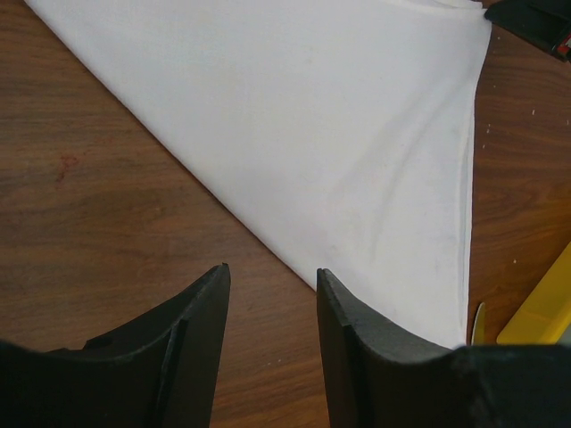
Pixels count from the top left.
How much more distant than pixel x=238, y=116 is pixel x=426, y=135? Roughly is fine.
Around 9 cm, I think.

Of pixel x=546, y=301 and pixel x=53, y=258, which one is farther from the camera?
Pixel x=546, y=301.

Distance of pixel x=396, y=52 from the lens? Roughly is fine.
Approximately 33 cm.

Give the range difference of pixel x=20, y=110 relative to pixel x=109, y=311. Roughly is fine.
My estimate is -3 cm.

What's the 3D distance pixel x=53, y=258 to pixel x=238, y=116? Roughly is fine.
Somewhere around 16 cm.

